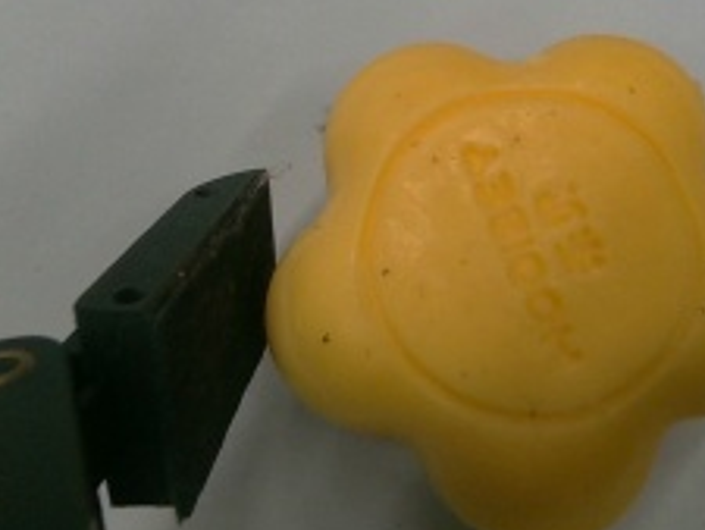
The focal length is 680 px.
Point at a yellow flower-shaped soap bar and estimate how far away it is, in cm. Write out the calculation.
Position in the image: (534, 296)
Edges: (361, 428), (697, 91)
Apparent size = √((697 - 361)² + (428 - 91)²) = 476 px
Actual size ≈ 5.4 cm
Distance from the camera = focal length · actual size / apparent size = 680 · 5.4 / 476 = 7.7 cm
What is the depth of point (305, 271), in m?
0.070
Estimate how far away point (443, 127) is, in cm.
8.3
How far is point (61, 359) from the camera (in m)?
0.065
